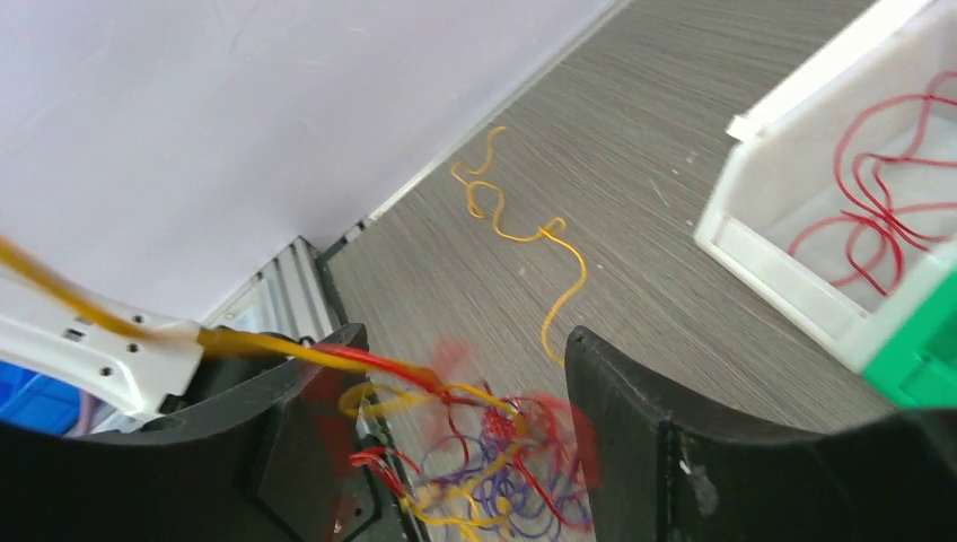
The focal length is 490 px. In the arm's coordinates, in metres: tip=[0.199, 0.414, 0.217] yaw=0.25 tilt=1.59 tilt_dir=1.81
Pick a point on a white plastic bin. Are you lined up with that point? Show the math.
White plastic bin: pixel (878, 62)
Going straight down, the gripper lands at: (635, 507)
Error right in the picture ≈ 0.202 m
Error up in the picture ≈ 0.186 m
Picture right, in the arm's axes = (cos(yaw), sin(yaw)) = (cos(0.25), sin(0.25)) = (0.969, 0.247)
Picture up, in the arm's axes = (-sin(yaw), cos(yaw)) = (-0.247, 0.969)
Move = error right × picture right + error up × picture up = 0.202 × (0.969, 0.247) + 0.186 × (-0.247, 0.969) = (0.150, 0.230) m
Goal = tip + move = (0.199, 0.414) + (0.150, 0.230) = (0.349, 0.644) m
Distance to move = √(0.150² + 0.230²) = 0.275 m
Lined up (within 0.02 m)? 0.275 ≥ 0.02, so no
